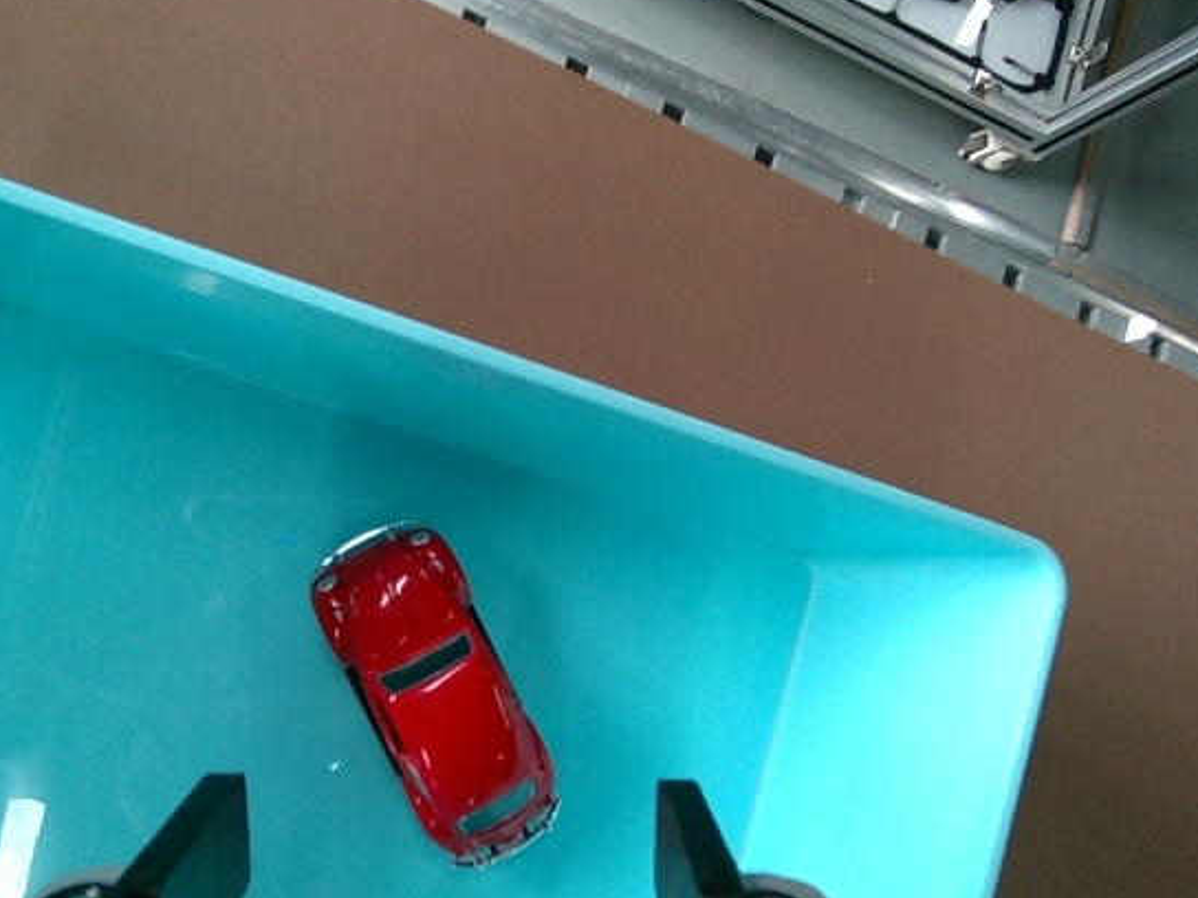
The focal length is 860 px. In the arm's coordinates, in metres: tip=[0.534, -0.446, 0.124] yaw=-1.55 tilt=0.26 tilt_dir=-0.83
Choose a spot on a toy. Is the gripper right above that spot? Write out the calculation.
Toy: at (437, 698)
Spot straight below the gripper: (415, 721)
Offset right in the image ≈ 0.006 m
Offset up in the image ≈ 0.007 m
Image right, in the arm's axes = (cos(yaw), sin(yaw)) = (cos(-1.55), sin(-1.55)) = (0.021, -1.000)
Image up, in the arm's axes = (-sin(yaw), cos(yaw)) = (1.000, 0.021)
Move = offset right * image right + offset up * image up = 0.006 * (0.021, -1.000) + 0.007 * (1.000, 0.021) = (0.007, -0.006) m
New position = tip + move = (0.534, -0.446) + (0.007, -0.006) = (0.541, -0.452) m
Length of the move = sqrt(0.007^2 + (-0.006)^2) = 0.009 m
Lined up (within 0.02 m)? 0.009 < 0.02, so yes
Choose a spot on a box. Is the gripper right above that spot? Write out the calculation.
Box: at (906, 694)
Spot straight below the gripper: (415, 721)
Offset right in the image ≈ 0.147 m
Offset up in the image ≈ 0.004 m
Image right, in the arm's axes = (cos(yaw), sin(yaw)) = (cos(-1.55), sin(-1.55)) = (0.021, -1.000)
Image up, in the arm's axes = (-sin(yaw), cos(yaw)) = (1.000, 0.021)
Move = offset right * image right + offset up * image up = 0.147 * (0.021, -1.000) + 0.004 * (1.000, 0.021) = (0.007, -0.147) m
New position = tip + move = (0.534, -0.446) + (0.007, -0.147) = (0.541, -0.593) m
Length of the move = sqrt(0.007^2 + (-0.147)^2) = 0.147 m
Lined up (within 0.02 m)? 0.147 >= 0.02, so no
